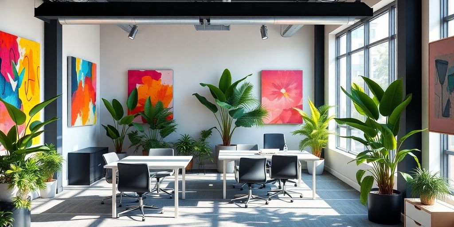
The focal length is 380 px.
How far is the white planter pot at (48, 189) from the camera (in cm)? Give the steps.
Edge pixels: (52, 179), (52, 197)
Actual span ≈ 31.0 cm
Span in pixels = 197 - 179 = 18 px
Depth = focal length · actual span / span in pixels = 380 · 31.0 / 18 = 654.4 cm
